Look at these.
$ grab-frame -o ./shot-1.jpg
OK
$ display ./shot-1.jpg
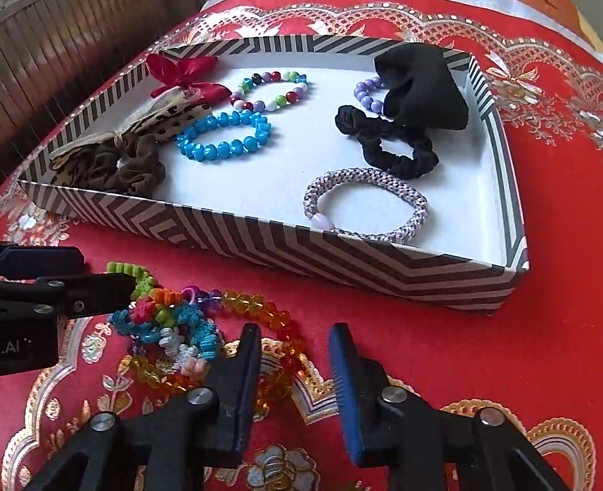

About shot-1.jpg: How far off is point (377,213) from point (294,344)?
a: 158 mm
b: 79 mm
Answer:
b
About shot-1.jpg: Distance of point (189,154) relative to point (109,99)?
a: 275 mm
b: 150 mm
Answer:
b
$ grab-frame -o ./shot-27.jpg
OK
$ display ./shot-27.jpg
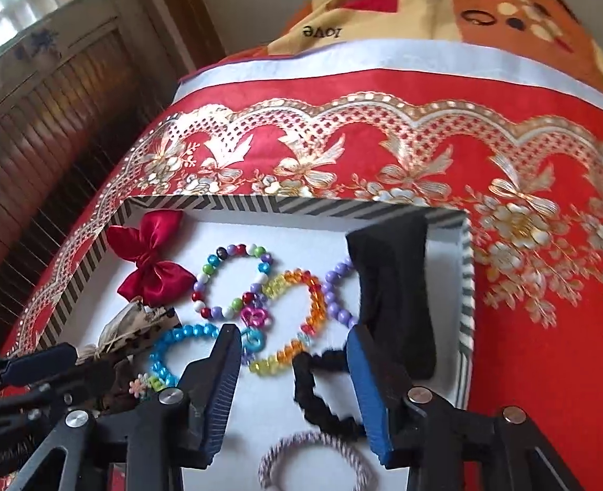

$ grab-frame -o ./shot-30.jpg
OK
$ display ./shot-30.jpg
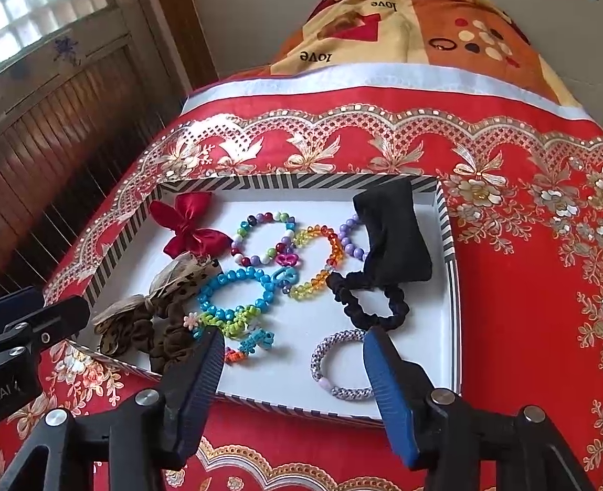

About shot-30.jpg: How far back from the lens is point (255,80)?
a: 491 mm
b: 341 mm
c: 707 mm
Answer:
a
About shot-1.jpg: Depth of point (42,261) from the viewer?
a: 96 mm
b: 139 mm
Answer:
b
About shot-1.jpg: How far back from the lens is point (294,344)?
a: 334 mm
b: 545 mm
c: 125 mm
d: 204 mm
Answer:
c
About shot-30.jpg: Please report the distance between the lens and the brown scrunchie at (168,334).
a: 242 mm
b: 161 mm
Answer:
a
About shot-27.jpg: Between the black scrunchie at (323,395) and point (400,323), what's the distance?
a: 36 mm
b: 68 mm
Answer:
b
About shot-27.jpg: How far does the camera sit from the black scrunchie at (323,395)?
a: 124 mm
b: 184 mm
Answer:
b
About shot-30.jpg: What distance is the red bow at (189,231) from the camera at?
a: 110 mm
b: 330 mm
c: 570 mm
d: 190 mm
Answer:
b
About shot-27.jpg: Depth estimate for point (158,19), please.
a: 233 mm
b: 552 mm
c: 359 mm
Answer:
b
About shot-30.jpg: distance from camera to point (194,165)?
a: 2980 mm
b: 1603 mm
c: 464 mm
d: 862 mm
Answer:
c
